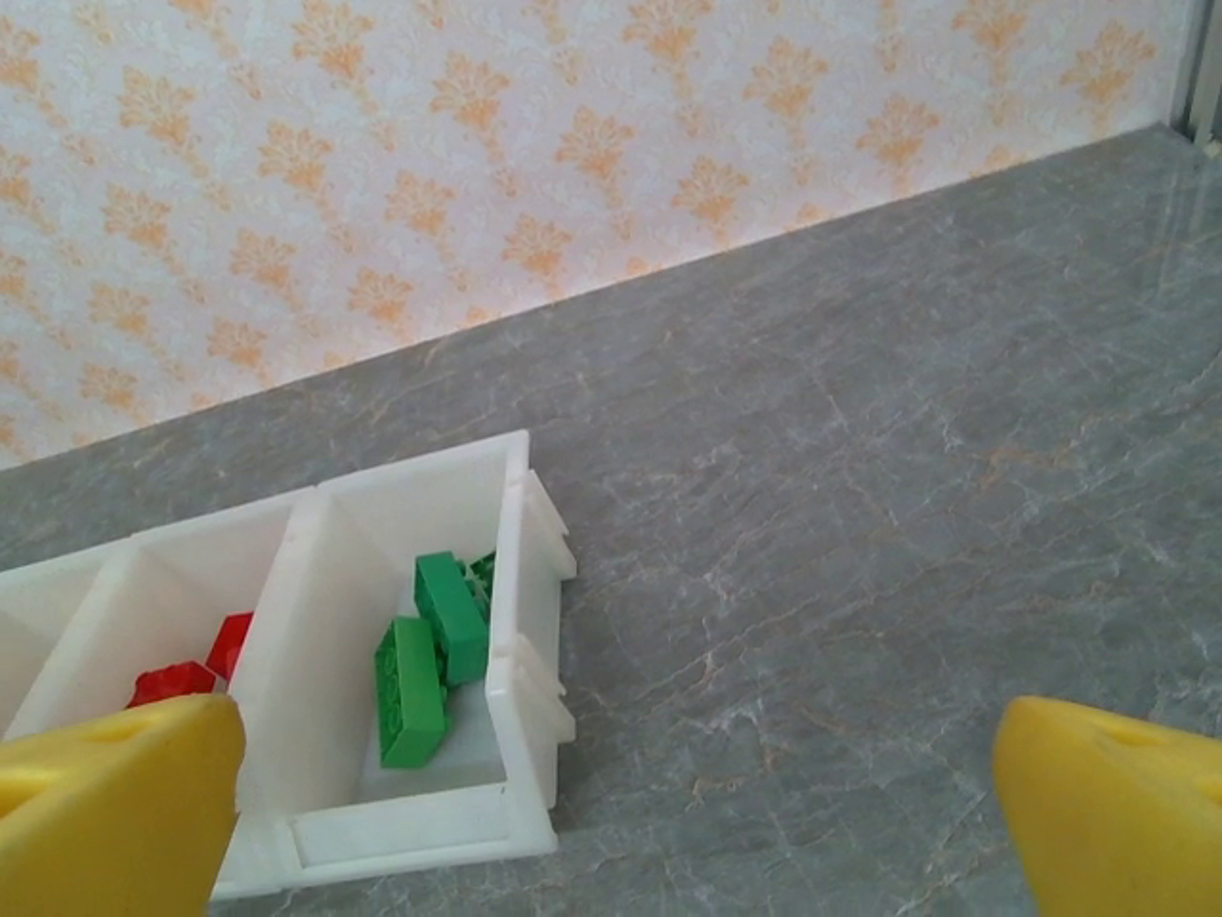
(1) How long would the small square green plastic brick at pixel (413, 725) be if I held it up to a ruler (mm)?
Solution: 69 millimetres
